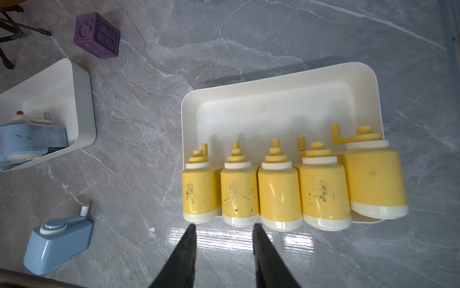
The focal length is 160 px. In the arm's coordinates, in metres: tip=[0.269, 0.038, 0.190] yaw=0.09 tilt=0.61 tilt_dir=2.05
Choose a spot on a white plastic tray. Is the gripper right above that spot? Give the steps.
White plastic tray: at (285, 107)
Spot straight below the gripper: (247, 196)
Offset right in the image: about 0.051 m
Offset up in the image: about 0.117 m
Image right, in the arm's axes = (cos(yaw), sin(yaw)) = (cos(0.09), sin(0.09)) = (0.996, 0.090)
Image up, in the arm's axes = (-sin(yaw), cos(yaw)) = (-0.090, 0.996)
Move = offset right * image right + offset up * image up = 0.051 * (0.996, 0.090) + 0.117 * (-0.090, 0.996) = (0.040, 0.121) m
Goal = tip + move = (0.269, 0.038) + (0.040, 0.121) = (0.309, 0.159) m
Length of the move = sqrt(0.040^2 + 0.121^2) = 0.127 m
Lined up (within 0.02 m)? 0.127 >= 0.02, so no
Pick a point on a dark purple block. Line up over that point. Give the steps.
Dark purple block: at (96, 37)
Spot straight below the gripper: (247, 196)
Offset right in the image: about -0.309 m
Offset up in the image: about 0.266 m
Image right, in the arm's axes = (cos(yaw), sin(yaw)) = (cos(0.09), sin(0.09)) = (0.996, 0.090)
Image up, in the arm's axes = (-sin(yaw), cos(yaw)) = (-0.090, 0.996)
Move = offset right * image right + offset up * image up = -0.309 * (0.996, 0.090) + 0.266 * (-0.090, 0.996) = (-0.332, 0.237) m
Goal = tip + move = (0.269, 0.038) + (-0.332, 0.237) = (-0.063, 0.275) m
Length of the move = sqrt((-0.332)^2 + 0.237^2) = 0.408 m
Lined up already (within 0.02 m)? 0.408 >= 0.02, so no
